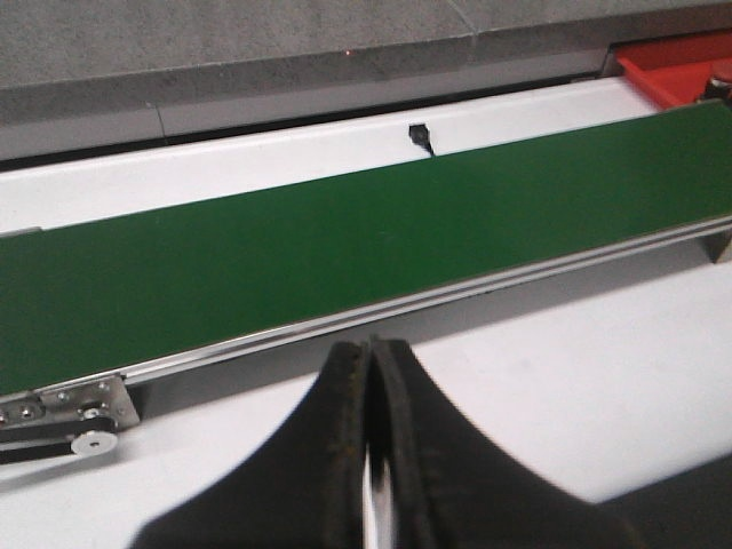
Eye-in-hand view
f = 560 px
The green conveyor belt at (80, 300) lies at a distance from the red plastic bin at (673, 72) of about 79 cm.
